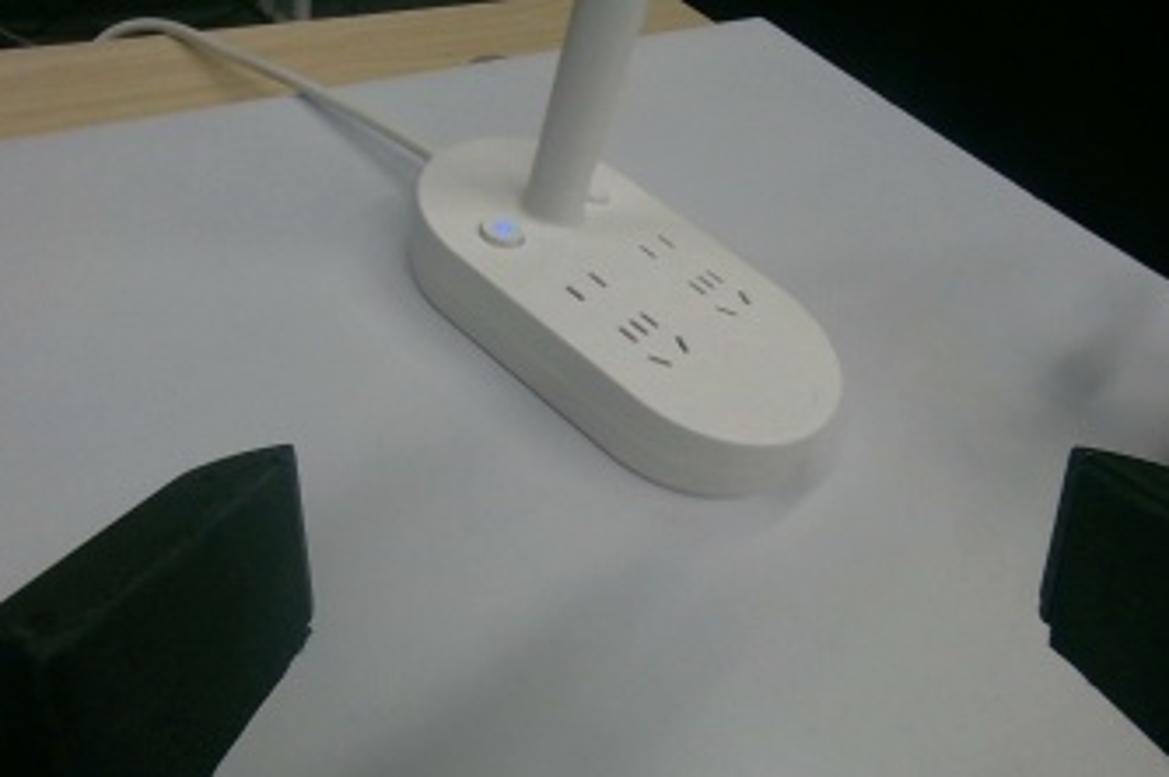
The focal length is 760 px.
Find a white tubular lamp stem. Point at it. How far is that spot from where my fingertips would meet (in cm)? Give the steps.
Where the fingertips would meet: pixel (670, 471), depth ~ 11.4 cm
White tubular lamp stem: pixel (582, 145), depth ~ 26.1 cm
Ahead = object depth - fingertip depth = 26.1 - 11.4 = 14.7 cm
Right of the fingertips ~ -1.8 cm
Down from the fingertips ~ -10.2 cm
Straight-line distance = sqrt(ahead**2 + right**2 + down**2) = sqrt(14.7**2 + (-1.8)**2 + (-10.2)**2) = 18.0 cm
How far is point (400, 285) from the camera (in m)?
0.284
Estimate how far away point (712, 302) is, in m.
0.282
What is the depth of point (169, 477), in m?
0.209
